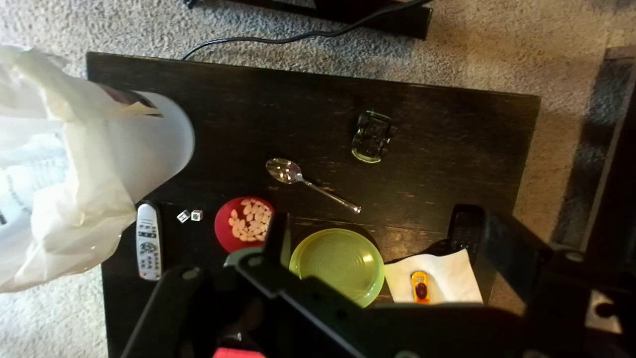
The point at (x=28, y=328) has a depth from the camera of 1347 mm.
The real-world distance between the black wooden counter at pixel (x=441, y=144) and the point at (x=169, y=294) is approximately 615 mm.
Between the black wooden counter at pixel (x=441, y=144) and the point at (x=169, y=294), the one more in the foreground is the point at (x=169, y=294).
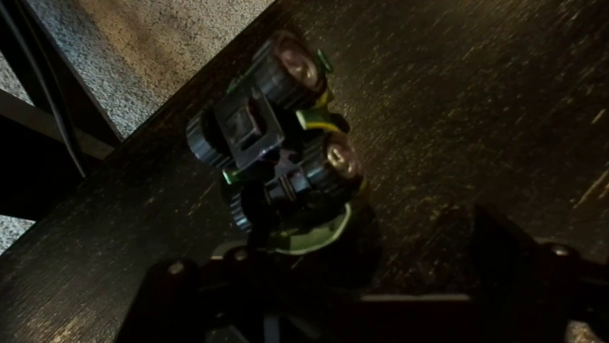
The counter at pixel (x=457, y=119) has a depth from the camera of 182 mm.
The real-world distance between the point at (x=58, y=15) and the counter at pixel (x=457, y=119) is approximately 901 mm.
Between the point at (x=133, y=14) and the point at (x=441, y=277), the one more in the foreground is the point at (x=441, y=277).
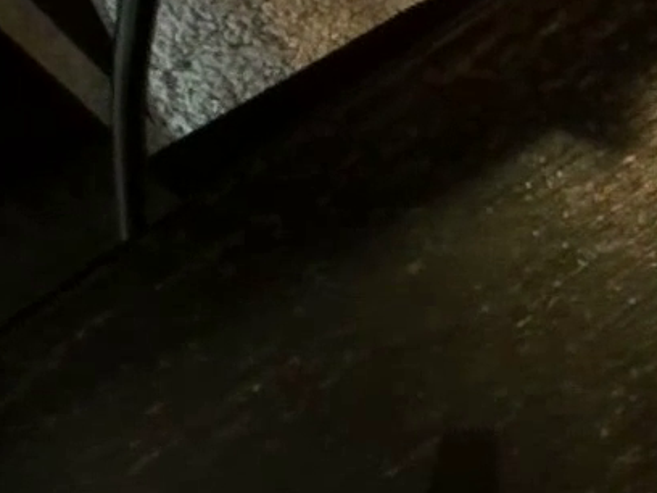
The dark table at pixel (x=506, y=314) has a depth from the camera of 220 mm.
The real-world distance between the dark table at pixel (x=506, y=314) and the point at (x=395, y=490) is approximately 38 mm.
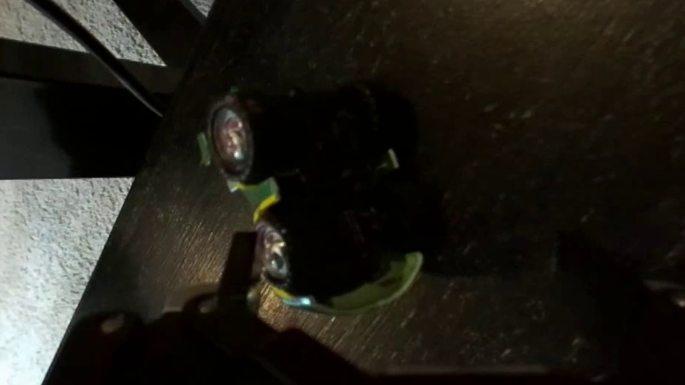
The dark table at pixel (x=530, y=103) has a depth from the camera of 181 mm.
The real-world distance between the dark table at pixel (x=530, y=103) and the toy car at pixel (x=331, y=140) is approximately 66 mm.
